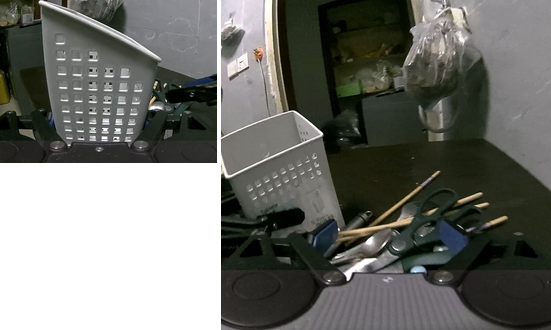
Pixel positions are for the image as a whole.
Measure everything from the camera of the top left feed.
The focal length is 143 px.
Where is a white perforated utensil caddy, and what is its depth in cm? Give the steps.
Location: (97, 86)
Opposite edges: (45, 69), (150, 97)
Apparent size = sqrt((150 - 45)^2 + (97 - 69)^2) = 109 px
Physical size: about 7.5 cm
Depth = focal length * physical size / apparent size = 143 * 7.5 / 109 = 9.8 cm
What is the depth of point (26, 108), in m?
1.12
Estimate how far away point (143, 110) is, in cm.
9.9
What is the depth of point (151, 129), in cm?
7.5
